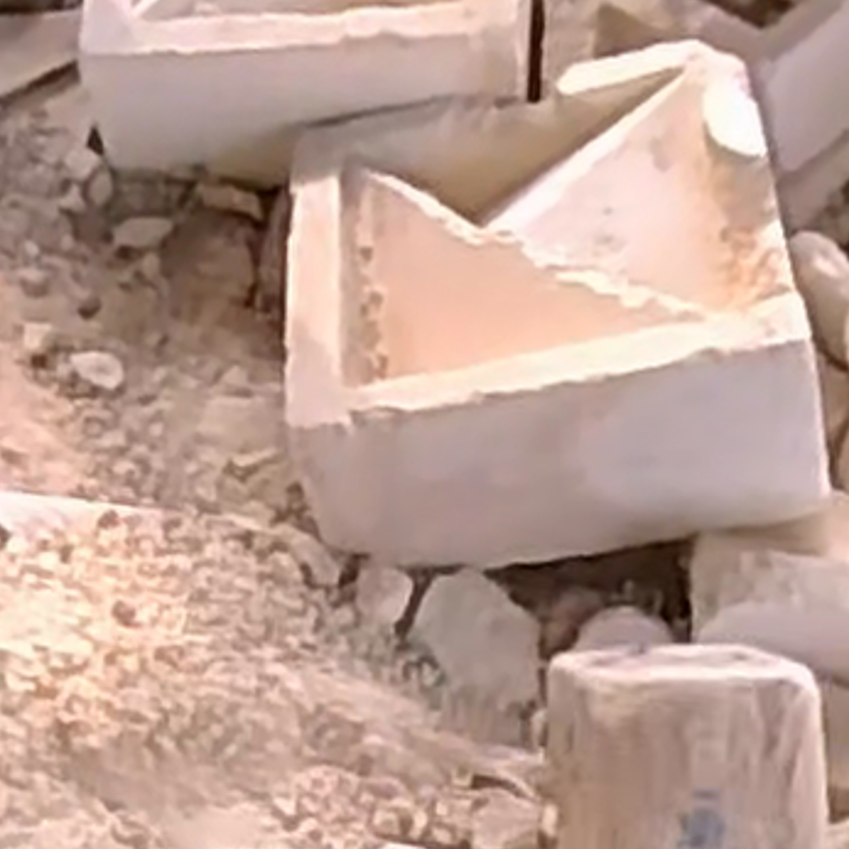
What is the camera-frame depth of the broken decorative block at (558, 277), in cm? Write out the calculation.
Edges: (285, 311), (807, 311)
True span across the line of sight ≈ 21.7 cm
Span in pixels = 807 − 285 = 522 px
Focal length ≈ 1870 px
Distance = focal length × true span / span in pixels = 1870 × 21.7 / 522 = 77.7 cm
